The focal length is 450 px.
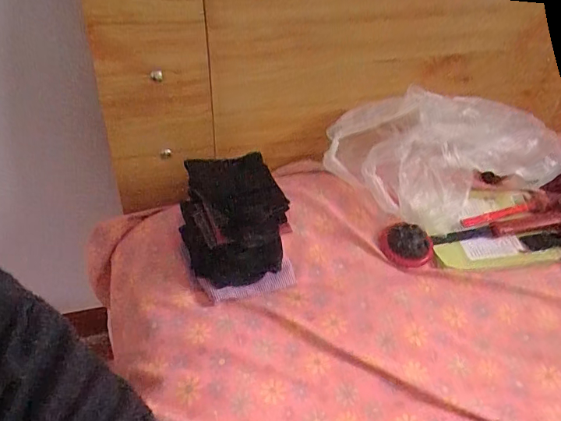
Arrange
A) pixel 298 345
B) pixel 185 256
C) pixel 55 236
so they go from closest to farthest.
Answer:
pixel 298 345, pixel 185 256, pixel 55 236

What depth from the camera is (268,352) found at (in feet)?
1.743

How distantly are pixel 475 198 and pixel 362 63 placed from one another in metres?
0.271

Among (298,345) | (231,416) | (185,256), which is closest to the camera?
(231,416)

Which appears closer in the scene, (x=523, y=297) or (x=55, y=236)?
(x=523, y=297)

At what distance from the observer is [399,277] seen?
1.980 feet

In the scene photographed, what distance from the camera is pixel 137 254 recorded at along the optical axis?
24.86 inches

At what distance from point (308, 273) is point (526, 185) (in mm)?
355

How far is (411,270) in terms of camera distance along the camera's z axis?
613 millimetres

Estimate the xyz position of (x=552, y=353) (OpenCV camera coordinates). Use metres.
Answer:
(0.319, 0.168, 0.548)

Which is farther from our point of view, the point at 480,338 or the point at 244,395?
the point at 480,338

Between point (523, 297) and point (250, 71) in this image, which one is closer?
point (250, 71)

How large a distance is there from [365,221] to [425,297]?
0.128m

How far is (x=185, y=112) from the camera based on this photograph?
23.97 inches

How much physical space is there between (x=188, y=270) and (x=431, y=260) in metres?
0.328

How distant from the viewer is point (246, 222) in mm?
536

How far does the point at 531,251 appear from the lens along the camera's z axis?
25.41 inches

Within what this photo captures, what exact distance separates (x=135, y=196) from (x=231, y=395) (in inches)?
12.92

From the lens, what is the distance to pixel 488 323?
1.880ft

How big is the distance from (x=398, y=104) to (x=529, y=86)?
0.240 metres

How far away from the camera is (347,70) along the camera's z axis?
0.573 metres

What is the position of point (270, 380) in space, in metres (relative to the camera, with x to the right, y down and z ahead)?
(-0.012, 0.195, 0.511)

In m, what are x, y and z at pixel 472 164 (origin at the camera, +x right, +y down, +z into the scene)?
(0.271, -0.065, 0.652)
